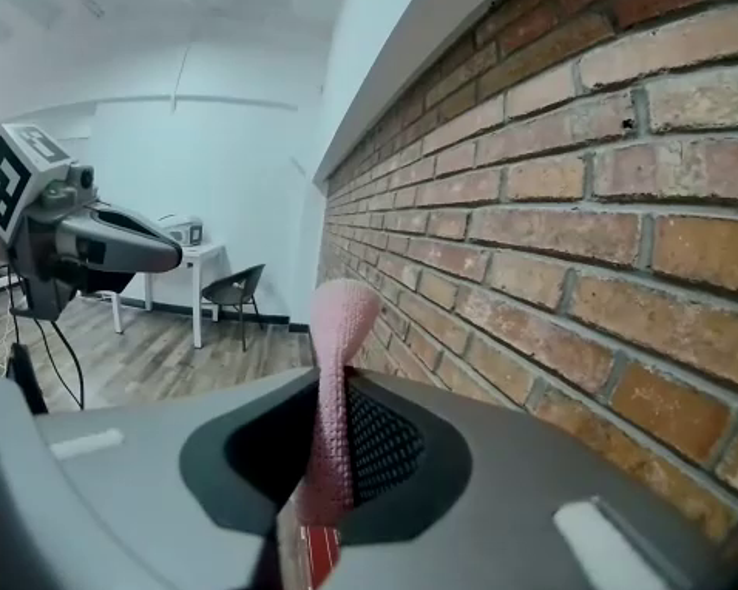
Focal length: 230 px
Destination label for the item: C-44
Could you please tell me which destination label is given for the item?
C-44

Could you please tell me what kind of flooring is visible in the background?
Wood-look plank flooring

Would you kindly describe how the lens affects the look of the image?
Wide-angle, with curved distortion

Taking the spot at pixel (355,224) as the reference, how far behind it is the spot at pixel (226,67) in depth? A rough figure will do.
33 cm

What distance is there between the point seen at (337,377) and the spot at pixel (226,67)? A rough figure will do.
276 cm

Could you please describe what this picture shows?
A grey gripper holds a pink, textured object beside a brick wall, with another robotic gripper-like device on the left and a white table and dark chair in the background.

Taking the spot at pixel (508,326) as the closer one, how much farther is the spot at pixel (474,325)? A rough figure will do.
6 cm

